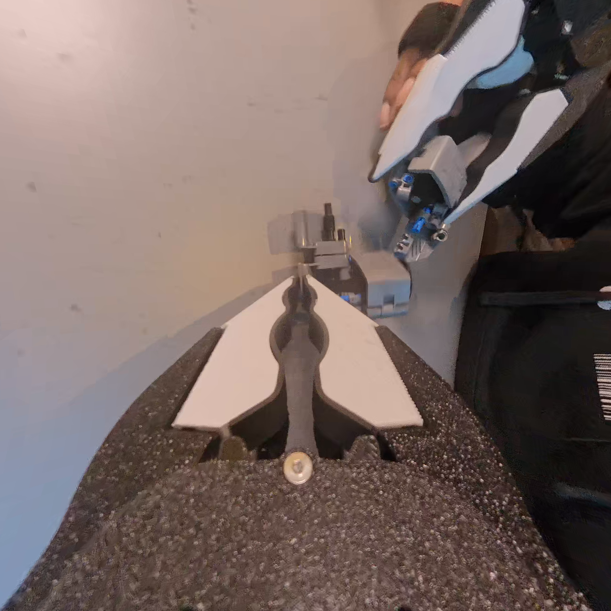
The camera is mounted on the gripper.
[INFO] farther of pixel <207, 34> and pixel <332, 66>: Pixel <332, 66>.
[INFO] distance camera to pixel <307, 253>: 15.9 cm.
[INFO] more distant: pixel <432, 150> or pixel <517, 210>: Pixel <517, 210>.
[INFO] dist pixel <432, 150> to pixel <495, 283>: 19.9 cm.
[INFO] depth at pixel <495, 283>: 28.0 cm.
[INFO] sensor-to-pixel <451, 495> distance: 4.8 cm.
